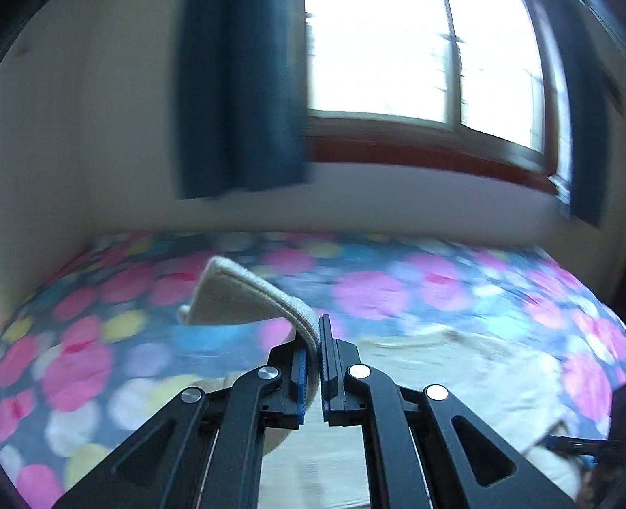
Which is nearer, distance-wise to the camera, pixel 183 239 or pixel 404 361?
pixel 404 361

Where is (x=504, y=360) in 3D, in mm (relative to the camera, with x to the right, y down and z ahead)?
(327, 178, 302)

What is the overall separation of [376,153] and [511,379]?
629 mm

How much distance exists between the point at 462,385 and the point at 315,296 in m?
0.315

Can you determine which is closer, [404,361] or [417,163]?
[404,361]

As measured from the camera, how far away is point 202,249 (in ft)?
2.103

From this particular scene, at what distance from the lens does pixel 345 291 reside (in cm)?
49.6

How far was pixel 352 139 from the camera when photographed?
2.106 feet

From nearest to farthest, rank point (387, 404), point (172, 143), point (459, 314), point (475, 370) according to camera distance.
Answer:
point (387, 404) < point (475, 370) < point (459, 314) < point (172, 143)

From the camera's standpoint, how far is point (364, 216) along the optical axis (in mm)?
719

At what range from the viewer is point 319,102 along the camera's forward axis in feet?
2.316

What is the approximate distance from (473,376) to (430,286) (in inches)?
9.84

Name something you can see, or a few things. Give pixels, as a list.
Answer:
- bright window (413, 51)

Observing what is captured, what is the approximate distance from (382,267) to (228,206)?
0.473 metres

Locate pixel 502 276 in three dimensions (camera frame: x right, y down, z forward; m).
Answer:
(0.523, 0.057, 0.539)

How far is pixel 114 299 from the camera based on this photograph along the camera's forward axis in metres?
0.432

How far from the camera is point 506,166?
627mm

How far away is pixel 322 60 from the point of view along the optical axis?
638 mm
